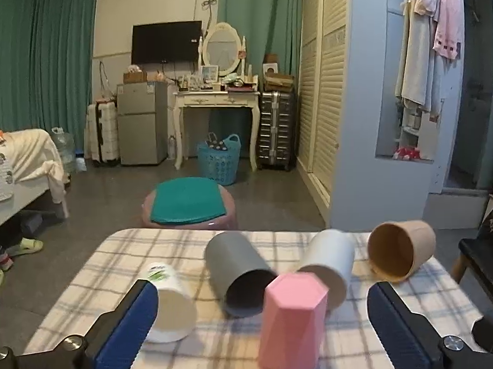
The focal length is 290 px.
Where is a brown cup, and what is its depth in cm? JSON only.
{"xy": [401, 247], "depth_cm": 44.6}
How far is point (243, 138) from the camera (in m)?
2.710
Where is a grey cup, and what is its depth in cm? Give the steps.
Location: (234, 255)
Edge pixels: (214, 293), (259, 255)
Span in pixels = √((259 - 214)² + (293 - 255)²) = 59 px
True span ≈ 7.0 cm
Depth = focal length × true span / span in pixels = 290 × 7.0 / 59 = 34.4 cm
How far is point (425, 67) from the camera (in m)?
1.153
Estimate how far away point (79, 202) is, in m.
1.818
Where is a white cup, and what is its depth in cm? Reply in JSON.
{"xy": [174, 322], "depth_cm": 28.2}
